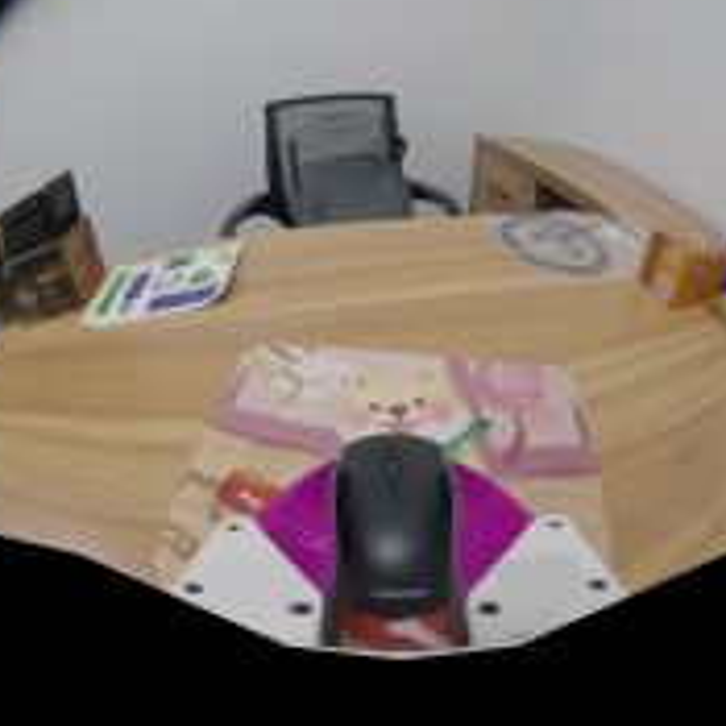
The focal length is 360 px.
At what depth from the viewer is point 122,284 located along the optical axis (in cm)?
38.0

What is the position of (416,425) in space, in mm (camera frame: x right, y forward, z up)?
(34, 228, -40)

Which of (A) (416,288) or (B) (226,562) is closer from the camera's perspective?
(B) (226,562)

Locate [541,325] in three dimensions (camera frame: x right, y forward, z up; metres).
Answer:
(0.158, 0.295, 0.031)

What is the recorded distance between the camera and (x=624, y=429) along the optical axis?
20.9 cm

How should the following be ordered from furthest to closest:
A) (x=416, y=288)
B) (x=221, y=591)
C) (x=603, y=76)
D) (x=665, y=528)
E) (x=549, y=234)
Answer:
1. (x=603, y=76)
2. (x=549, y=234)
3. (x=416, y=288)
4. (x=665, y=528)
5. (x=221, y=591)

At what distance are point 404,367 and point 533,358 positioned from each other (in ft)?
0.342

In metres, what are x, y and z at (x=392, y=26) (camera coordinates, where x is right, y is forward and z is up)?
(0.067, 0.955, 1.310)

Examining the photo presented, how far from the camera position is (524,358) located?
0.875 ft

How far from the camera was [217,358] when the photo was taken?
282 mm

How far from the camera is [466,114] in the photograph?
4.096ft

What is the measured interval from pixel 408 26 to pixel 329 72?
1.255 feet

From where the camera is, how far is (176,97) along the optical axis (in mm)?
1028

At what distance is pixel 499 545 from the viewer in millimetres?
90

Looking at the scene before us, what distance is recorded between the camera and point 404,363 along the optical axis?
10.50 inches

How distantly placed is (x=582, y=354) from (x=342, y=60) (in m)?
1.442

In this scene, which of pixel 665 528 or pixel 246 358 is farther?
pixel 246 358

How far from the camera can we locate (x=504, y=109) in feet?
4.038

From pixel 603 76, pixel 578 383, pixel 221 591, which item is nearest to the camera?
pixel 221 591

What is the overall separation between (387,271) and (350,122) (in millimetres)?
784

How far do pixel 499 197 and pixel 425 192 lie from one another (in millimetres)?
247

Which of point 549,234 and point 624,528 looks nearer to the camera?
point 624,528

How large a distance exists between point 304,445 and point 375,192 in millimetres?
851
